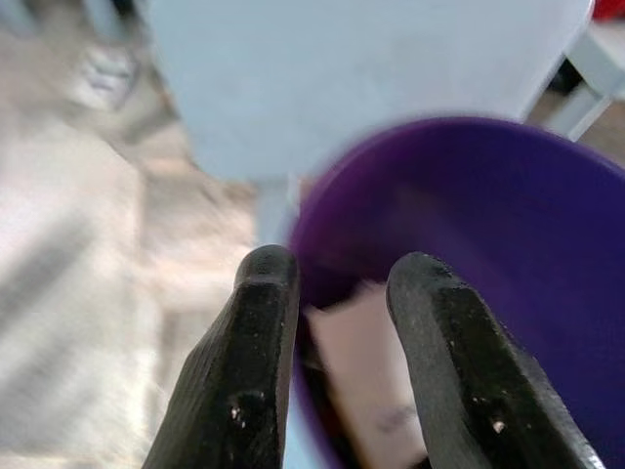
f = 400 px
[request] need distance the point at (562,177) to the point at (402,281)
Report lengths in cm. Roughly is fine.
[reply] 25 centimetres
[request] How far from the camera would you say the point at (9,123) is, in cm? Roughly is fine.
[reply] 100 centimetres
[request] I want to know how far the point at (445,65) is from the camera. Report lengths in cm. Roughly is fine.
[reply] 37 centimetres
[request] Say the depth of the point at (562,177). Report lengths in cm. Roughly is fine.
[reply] 29 centimetres
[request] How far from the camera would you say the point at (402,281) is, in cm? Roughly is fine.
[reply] 9 centimetres
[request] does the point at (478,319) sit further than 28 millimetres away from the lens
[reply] yes
